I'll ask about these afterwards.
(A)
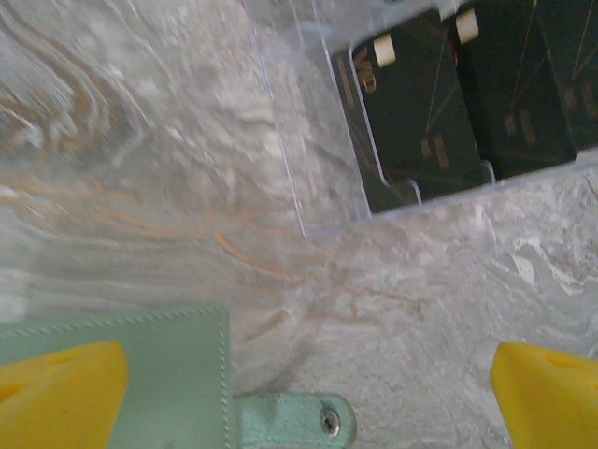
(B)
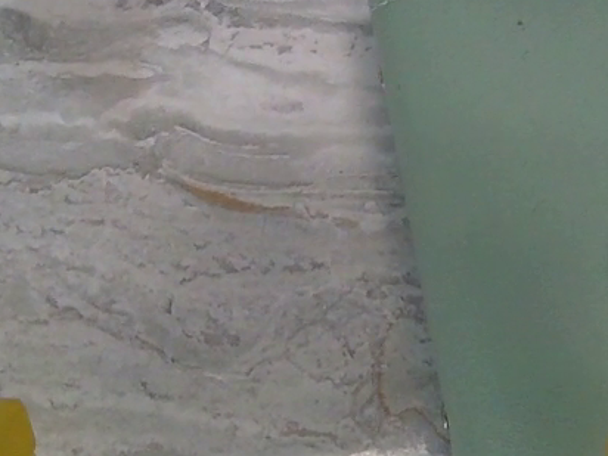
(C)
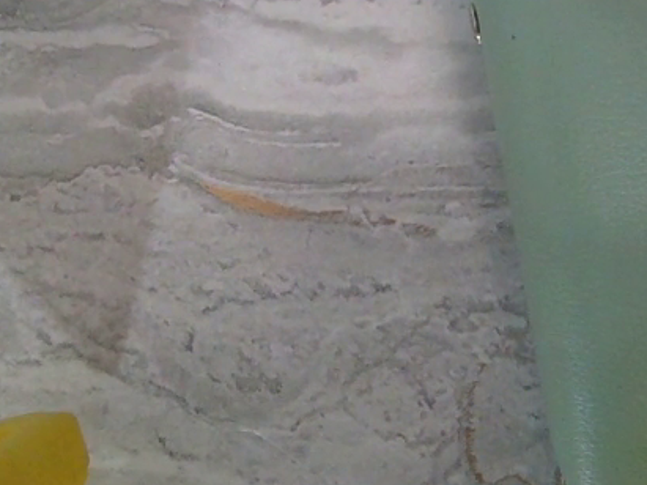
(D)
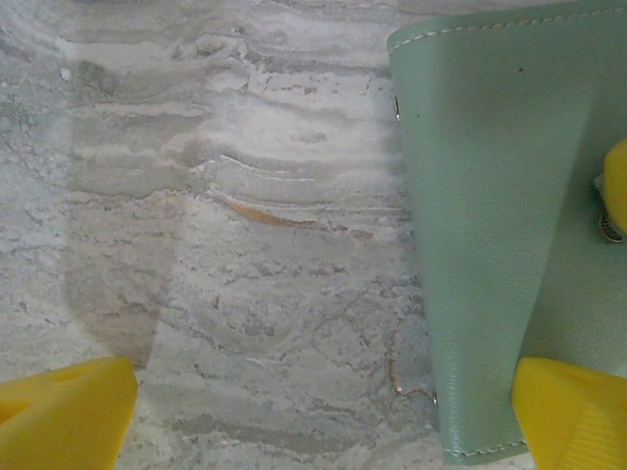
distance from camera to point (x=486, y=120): 8.2 cm.
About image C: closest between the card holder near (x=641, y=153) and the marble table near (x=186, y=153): The card holder.
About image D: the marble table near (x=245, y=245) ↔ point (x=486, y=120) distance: 6.3 cm.
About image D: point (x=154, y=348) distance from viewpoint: 9.8 cm.
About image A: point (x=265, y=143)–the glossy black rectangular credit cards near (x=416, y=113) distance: 7.5 cm.
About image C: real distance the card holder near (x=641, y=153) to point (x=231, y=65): 6.2 cm.
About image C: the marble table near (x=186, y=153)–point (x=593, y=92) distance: 6.2 cm.
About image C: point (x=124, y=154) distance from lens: 10.1 cm.
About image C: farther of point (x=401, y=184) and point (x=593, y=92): Point (x=401, y=184).
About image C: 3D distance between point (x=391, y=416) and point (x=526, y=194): 4.3 cm.
